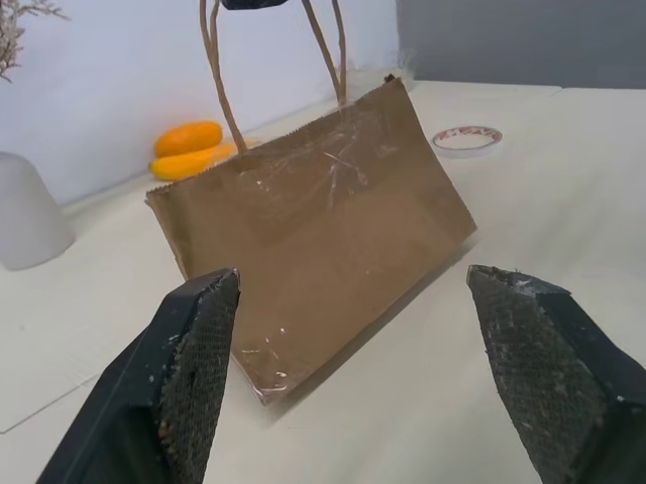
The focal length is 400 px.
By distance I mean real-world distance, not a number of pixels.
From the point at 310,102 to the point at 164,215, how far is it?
25.40 inches

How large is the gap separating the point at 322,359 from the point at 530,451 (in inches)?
6.96

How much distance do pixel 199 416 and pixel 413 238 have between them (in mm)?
240

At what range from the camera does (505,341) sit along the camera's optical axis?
0.272ft

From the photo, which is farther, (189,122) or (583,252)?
(189,122)

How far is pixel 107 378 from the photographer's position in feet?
0.206

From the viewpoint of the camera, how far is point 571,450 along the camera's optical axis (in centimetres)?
6.3

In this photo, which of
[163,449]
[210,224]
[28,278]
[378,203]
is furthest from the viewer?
[28,278]

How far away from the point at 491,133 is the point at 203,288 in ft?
1.765

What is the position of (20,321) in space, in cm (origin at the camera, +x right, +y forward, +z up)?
(-28.2, 37.1, -7.0)

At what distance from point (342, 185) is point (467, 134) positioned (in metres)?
0.345

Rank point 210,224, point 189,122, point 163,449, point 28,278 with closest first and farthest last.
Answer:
1. point 163,449
2. point 210,224
3. point 28,278
4. point 189,122

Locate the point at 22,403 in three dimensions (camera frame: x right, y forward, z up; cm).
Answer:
(-21.1, 27.9, -11.1)

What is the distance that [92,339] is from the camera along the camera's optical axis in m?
0.326

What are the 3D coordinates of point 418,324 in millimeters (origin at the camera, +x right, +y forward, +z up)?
(65, 270, -52)

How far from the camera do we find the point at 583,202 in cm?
36.7

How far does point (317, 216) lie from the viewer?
0.261 m

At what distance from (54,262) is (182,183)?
1.131ft

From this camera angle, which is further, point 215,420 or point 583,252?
point 583,252

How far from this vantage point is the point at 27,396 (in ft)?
0.931

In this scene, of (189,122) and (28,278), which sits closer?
(28,278)

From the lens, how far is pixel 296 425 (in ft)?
0.724

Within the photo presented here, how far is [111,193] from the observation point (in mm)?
634
